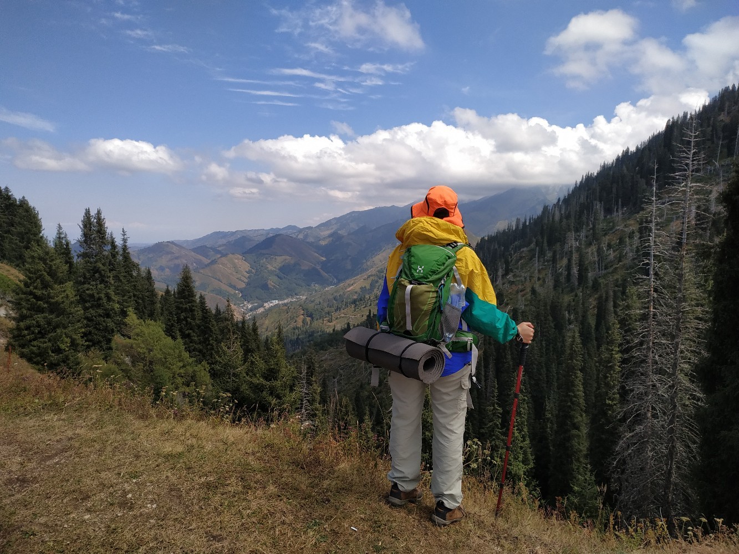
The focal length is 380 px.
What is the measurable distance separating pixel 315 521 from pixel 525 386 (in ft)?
205

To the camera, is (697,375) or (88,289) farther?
(88,289)

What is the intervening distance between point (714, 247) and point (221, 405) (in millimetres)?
15135

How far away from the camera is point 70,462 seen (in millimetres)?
4871

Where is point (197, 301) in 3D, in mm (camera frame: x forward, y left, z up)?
(45156, 20695, -2895)

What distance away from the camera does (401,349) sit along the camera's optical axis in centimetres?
385

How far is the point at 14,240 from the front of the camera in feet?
173

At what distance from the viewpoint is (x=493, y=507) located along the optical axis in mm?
4852

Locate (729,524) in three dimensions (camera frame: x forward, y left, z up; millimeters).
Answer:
(10133, -9706, -6667)

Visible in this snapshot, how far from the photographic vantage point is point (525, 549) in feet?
13.0

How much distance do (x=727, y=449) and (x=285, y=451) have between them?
40.6 ft

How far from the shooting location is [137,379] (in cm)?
2986

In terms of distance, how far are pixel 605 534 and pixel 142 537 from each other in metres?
5.13

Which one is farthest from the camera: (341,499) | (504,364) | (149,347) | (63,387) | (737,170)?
(504,364)

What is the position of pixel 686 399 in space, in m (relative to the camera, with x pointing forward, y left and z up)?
(15.72, -13.25, -5.13)

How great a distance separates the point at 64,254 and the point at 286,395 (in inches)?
1523

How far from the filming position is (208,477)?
15.1ft

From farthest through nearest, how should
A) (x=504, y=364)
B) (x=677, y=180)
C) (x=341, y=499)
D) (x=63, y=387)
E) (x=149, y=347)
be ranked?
(x=504, y=364)
(x=149, y=347)
(x=677, y=180)
(x=63, y=387)
(x=341, y=499)

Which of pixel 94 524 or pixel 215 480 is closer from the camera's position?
pixel 94 524

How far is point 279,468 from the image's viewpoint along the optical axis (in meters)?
5.02

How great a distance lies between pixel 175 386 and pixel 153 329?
691cm

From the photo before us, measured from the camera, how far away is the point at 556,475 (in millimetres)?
38188
